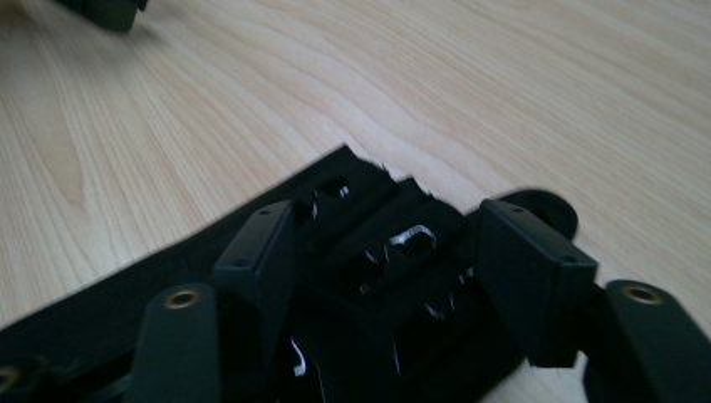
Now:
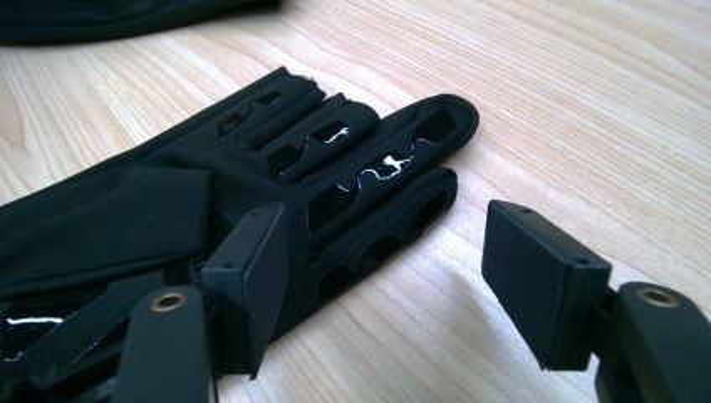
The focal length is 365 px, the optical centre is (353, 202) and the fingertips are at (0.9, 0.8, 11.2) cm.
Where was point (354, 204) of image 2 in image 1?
[448, 335]
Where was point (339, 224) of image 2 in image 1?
[430, 360]
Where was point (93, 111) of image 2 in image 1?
[156, 169]
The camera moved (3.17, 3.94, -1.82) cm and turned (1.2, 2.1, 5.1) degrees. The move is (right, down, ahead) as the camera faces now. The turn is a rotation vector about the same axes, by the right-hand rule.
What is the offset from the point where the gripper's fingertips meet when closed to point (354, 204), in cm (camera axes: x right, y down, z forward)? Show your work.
Match in image 1: (448, 335)
Lens distortion: small
Corrected for the turn = (448, 335) rotated by (-1.2, -2.1, -5.1) degrees = (446, 334)
Parallax in y = 334 - 204 = 130 px
Pixels from centre = 334 - 202 = 132 px
Depth = (focal length × move down - pixels from centre × move ahead) / parallax = (365 × 3.94 - 132 × (-1.82)) / 130 = (1438.1 - (-240.24)) / 130 = 1678.34 / 130 = 12.9 cm
Right of the camera = (x - centre x) × depth / focal length = (354 - 353) × 12.9 / 365 = 0.0 cm
Down from the camera = (y - centre y) × depth / focal length = (204 - 202) × 12.9 / 365 = 0.1 cm
From the fingertips = (right, down, depth) - fingertips = (0.0, 0.1, 12.9) - (0.9, 0.8, 11.2) = (-0.9, -0.7, 1.7) cm
Would closing now pinch that exact spot? no
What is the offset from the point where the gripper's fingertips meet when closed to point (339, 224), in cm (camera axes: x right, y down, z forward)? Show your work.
Match in image 1: (430, 360)
Lens distortion: small
Corrected for the turn = (430, 360) rotated by (-1.2, -2.1, -5.1) degrees = (431, 361)
Parallax in y = 361 - 224 = 137 px
Pixels from centre = 361 - 202 = 159 px
Depth = (focal length × move down - pixels from centre × move ahead) / parallax = (365 × 3.94 - 159 × (-1.82)) / 137 = (1438.1 - (-289.38)) / 137 = 1727.48 / 137 = 12.6 cm
Right of the camera = (x - centre x) × depth / focal length = (339 - 353) × 12.6 / 365 = -0.5 cm
Down from the camera = (y - centre y) × depth / focal length = (224 - 202) × 12.6 / 365 = 0.8 cm
From the fingertips = (right, down, depth) - fingertips = (-0.5, 0.8, 12.6) - (0.9, 0.8, 11.2) = (-1.4, 0.0, 1.4) cm
Would closing now pinch that exact spot? maybe
